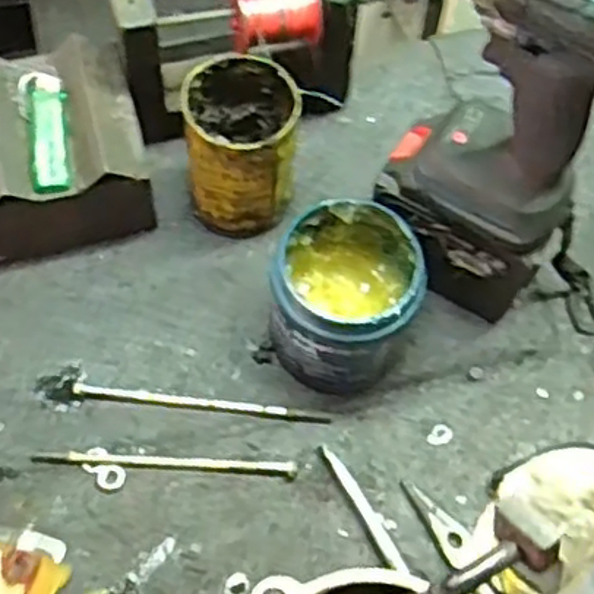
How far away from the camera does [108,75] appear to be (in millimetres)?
600

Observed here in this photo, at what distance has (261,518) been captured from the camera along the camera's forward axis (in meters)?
0.564

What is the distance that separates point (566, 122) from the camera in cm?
47.9

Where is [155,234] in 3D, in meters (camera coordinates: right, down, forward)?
(-0.104, -0.046, 0.654)

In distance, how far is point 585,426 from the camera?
0.600 metres

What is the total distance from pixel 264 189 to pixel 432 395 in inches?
7.11

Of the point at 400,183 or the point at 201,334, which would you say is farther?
the point at 201,334

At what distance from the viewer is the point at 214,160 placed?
1.866 feet

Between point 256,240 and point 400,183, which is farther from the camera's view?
point 256,240

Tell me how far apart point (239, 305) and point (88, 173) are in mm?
137

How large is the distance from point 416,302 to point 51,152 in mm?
254

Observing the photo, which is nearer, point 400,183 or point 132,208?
point 400,183

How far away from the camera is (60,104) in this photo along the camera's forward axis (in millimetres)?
592

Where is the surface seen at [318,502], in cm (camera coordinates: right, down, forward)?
(1.3, 13.0, 57.0)

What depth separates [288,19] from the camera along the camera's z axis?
58.9 centimetres

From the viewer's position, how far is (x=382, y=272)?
1.945 feet

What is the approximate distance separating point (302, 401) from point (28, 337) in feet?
0.631

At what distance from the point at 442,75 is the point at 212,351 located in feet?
1.002

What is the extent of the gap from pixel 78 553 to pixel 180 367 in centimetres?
13.5

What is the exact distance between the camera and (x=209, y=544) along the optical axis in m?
0.557

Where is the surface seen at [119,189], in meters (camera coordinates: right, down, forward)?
(-0.126, -0.076, 0.627)
